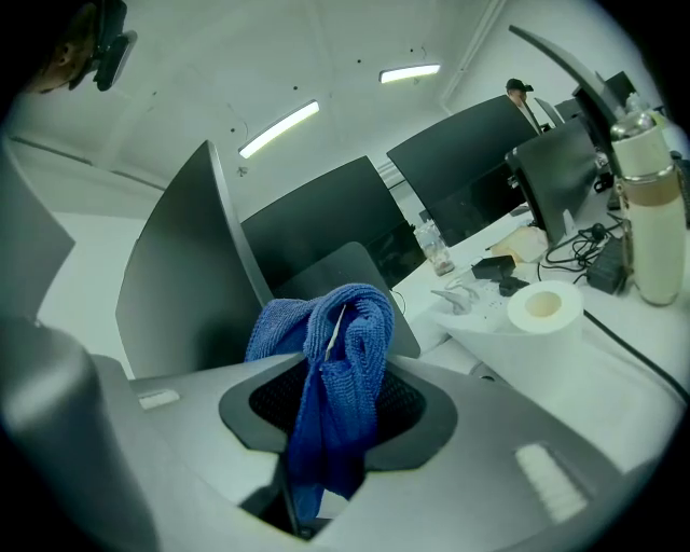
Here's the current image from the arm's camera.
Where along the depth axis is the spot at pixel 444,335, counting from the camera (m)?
0.29
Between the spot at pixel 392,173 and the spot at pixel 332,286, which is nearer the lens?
spot at pixel 332,286
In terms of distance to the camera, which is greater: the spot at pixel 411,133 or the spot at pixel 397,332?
spot at pixel 411,133
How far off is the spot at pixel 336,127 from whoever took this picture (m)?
2.42
